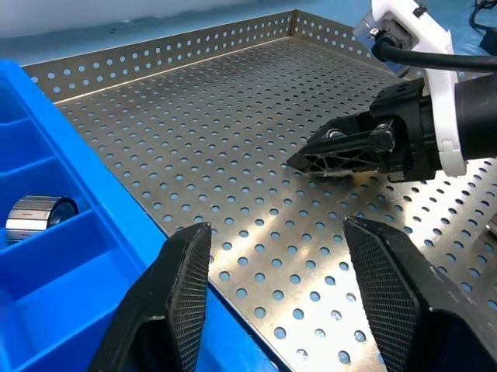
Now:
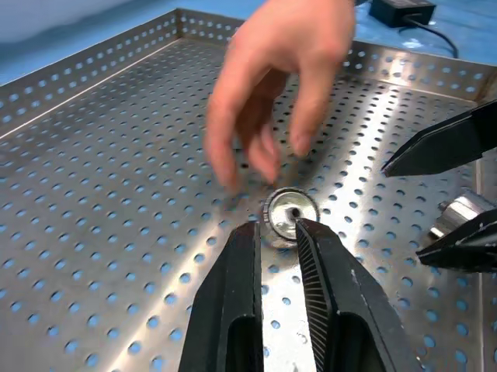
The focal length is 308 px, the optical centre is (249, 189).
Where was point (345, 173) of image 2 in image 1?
[424, 183]
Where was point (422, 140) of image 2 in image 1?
out of view
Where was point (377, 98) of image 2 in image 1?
hidden
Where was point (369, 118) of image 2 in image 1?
hidden
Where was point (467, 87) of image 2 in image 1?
out of view
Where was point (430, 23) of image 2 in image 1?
out of view
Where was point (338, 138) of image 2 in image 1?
hidden
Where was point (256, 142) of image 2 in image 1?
moved
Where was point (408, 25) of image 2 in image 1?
out of view
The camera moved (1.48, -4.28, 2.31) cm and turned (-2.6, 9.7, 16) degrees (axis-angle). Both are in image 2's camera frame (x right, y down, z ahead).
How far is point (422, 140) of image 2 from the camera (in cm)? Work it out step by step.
In image 1: out of view, so can't triangulate
Estimated depth: about 16.3 cm
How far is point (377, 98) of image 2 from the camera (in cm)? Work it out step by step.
In image 1: hidden, so can't triangulate
Estimated depth: about 35.6 cm
